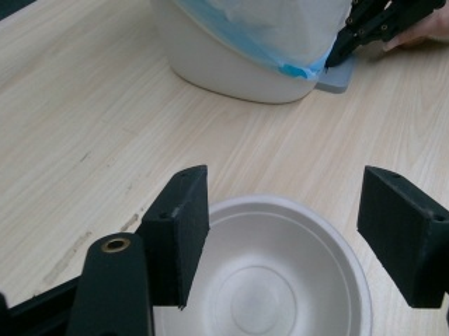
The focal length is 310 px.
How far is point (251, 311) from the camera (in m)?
0.213
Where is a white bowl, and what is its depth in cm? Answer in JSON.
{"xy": [205, 62], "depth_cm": 29.7}
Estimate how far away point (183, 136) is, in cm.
29.8
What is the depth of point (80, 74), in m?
0.346
